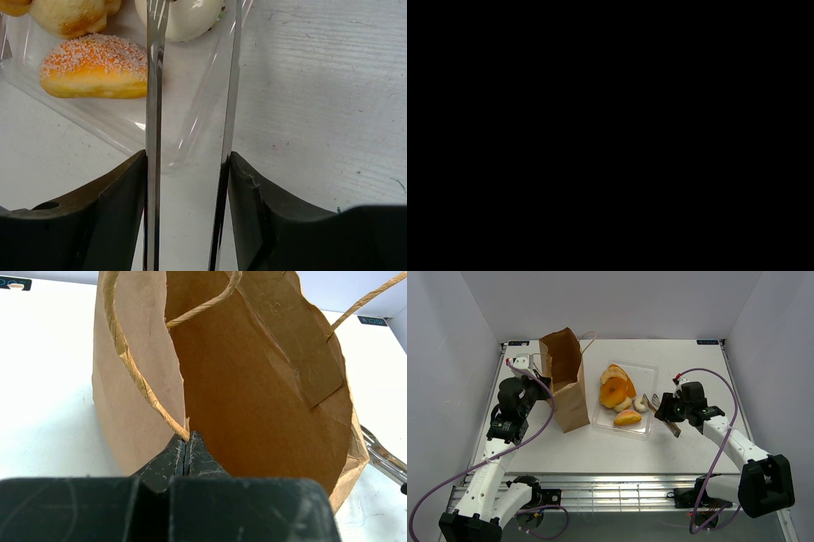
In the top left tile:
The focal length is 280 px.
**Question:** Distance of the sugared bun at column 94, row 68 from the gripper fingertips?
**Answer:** The fingertips are 10.7 centimeters from the sugared bun at column 94, row 68.

